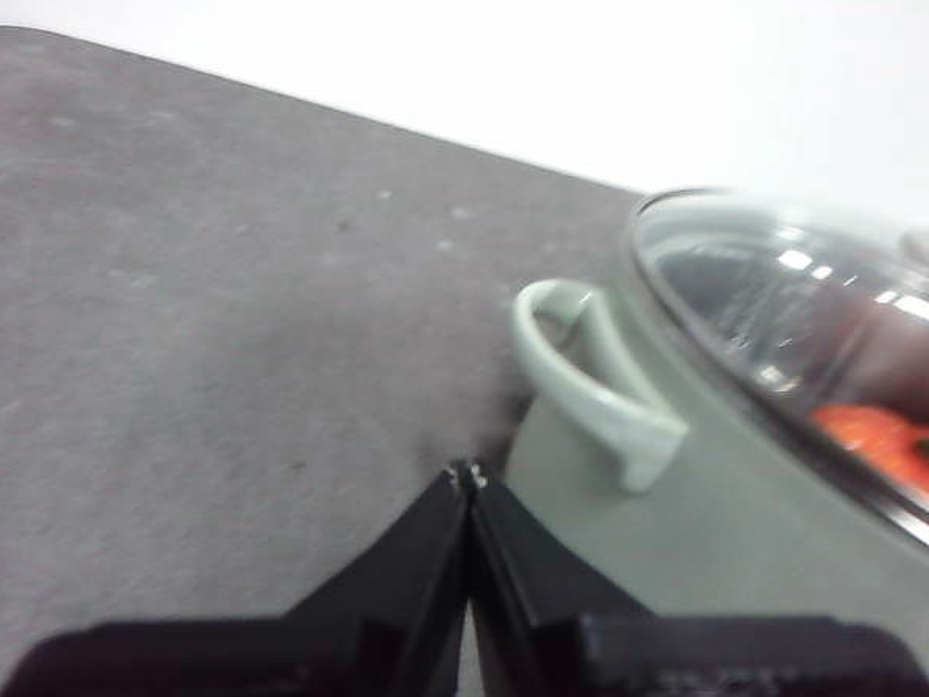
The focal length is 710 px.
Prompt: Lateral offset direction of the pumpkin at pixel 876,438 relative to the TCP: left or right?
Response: Right

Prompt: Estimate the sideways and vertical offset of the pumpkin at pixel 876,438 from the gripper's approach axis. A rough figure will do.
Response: Right: 7 in, down: 3 in

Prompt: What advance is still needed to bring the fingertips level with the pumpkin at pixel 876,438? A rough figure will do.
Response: Approximately 6 in

